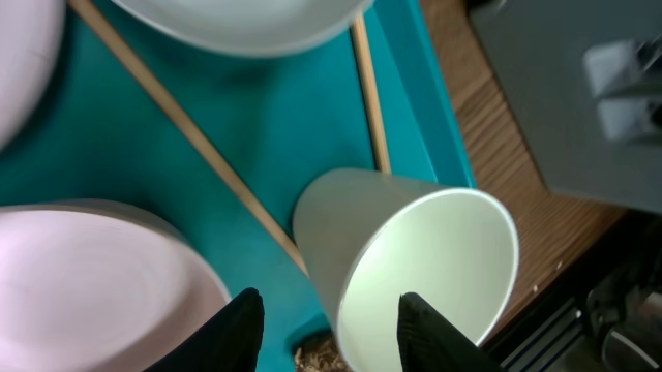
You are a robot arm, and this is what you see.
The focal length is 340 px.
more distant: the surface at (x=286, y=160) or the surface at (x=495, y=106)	The surface at (x=495, y=106)
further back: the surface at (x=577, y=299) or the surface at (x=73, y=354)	The surface at (x=577, y=299)
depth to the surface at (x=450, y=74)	199 mm
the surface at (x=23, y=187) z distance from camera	132 mm
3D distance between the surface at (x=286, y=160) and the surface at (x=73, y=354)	132 mm
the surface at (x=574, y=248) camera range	289 mm
